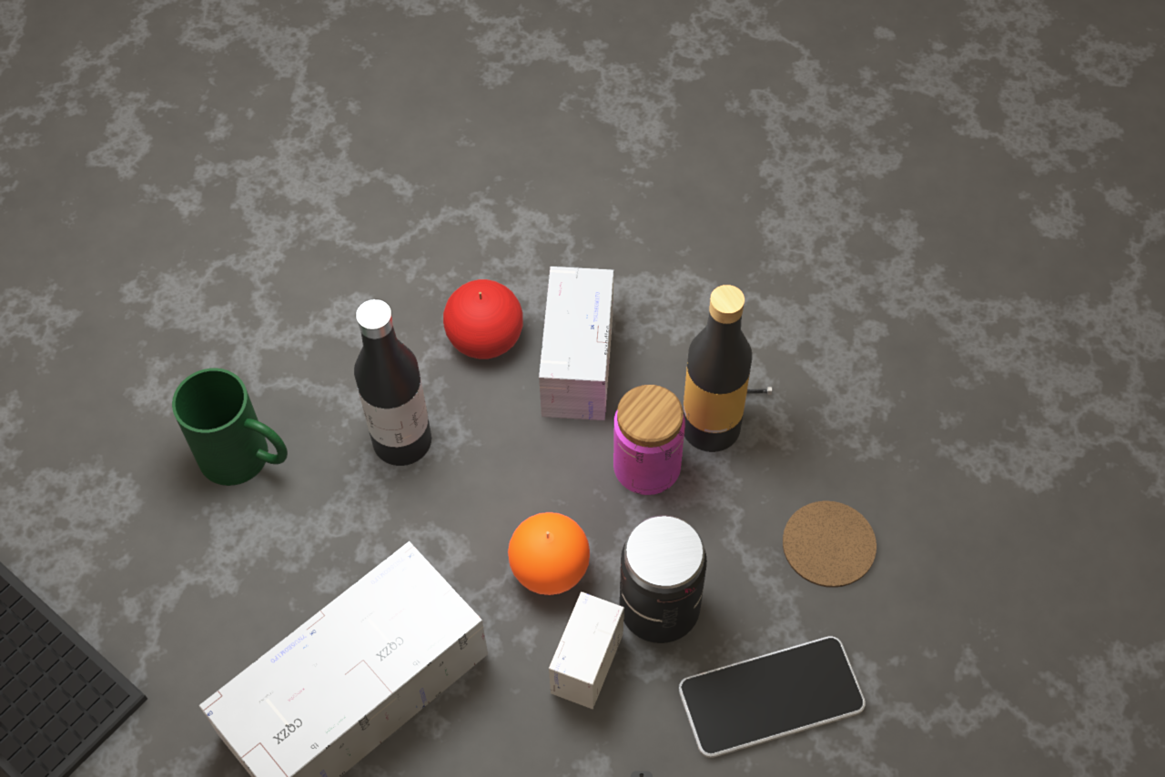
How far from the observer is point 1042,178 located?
1729 millimetres

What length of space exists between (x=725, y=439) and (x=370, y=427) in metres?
0.350

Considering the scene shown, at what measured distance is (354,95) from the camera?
1.800 meters

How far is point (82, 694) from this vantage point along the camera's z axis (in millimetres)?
1416

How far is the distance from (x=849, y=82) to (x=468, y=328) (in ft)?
1.882

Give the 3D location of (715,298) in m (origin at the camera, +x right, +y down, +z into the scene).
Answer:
(0.118, -0.079, 1.374)

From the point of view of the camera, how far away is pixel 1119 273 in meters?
1.664

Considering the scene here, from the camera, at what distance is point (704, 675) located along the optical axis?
142.9cm

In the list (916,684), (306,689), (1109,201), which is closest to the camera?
(306,689)

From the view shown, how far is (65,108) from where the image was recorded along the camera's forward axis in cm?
179.4

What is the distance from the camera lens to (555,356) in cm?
152.3

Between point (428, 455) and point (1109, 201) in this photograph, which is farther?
point (1109, 201)

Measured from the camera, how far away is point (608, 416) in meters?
1.579

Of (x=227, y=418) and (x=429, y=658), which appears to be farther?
(x=227, y=418)

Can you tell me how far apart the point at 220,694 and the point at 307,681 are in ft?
0.246

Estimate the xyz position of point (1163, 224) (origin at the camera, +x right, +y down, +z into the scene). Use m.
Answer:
(0.636, -0.180, 1.696)

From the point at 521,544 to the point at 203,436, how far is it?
0.316 m
